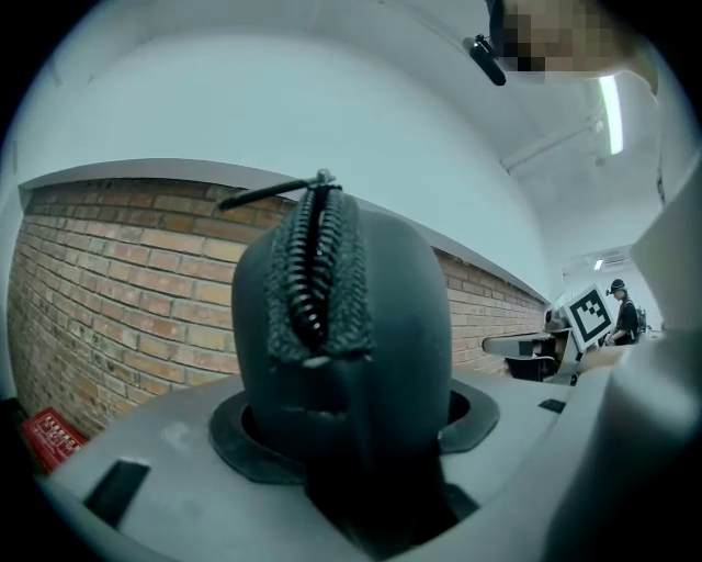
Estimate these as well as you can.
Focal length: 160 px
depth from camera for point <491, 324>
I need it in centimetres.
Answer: The depth is 83.9 centimetres.
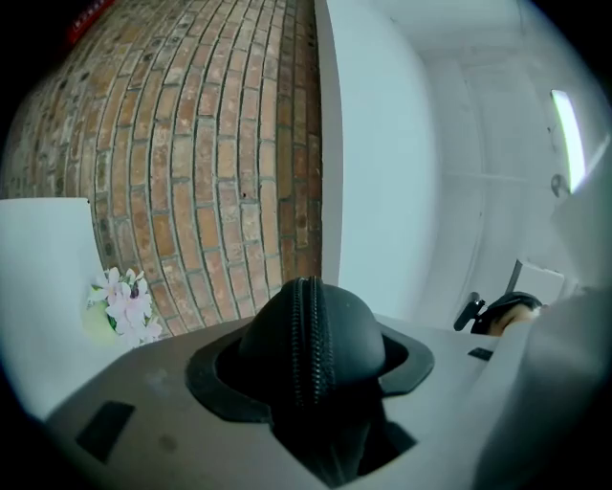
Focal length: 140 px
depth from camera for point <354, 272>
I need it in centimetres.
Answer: The depth is 50.2 centimetres.
